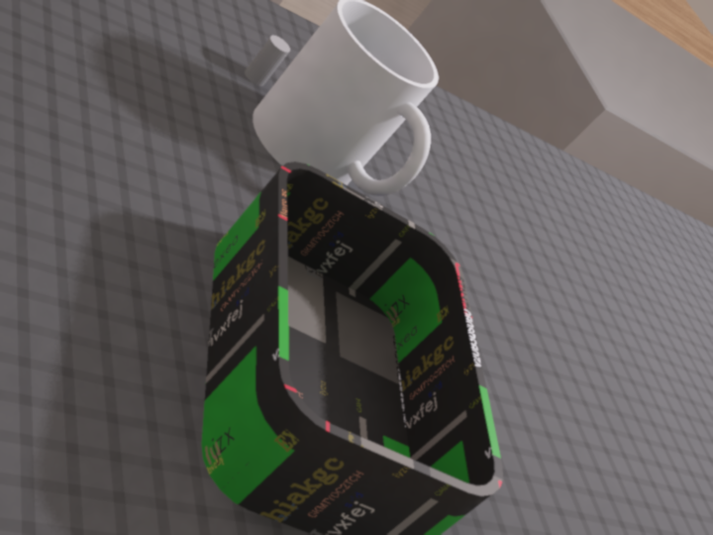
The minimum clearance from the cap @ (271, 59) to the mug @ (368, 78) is 1.6 cm.
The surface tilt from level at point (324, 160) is 90 degrees.
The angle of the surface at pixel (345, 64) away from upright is 0 degrees.
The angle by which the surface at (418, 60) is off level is 90 degrees.
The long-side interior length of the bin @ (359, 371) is 17.1 cm.
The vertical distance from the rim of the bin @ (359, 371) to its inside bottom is 5.6 cm.
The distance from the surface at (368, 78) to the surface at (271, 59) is 10.4 cm.
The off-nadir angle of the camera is 60 degrees.
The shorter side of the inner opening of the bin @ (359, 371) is 11.3 cm.
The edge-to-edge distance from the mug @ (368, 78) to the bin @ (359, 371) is 6.1 cm.
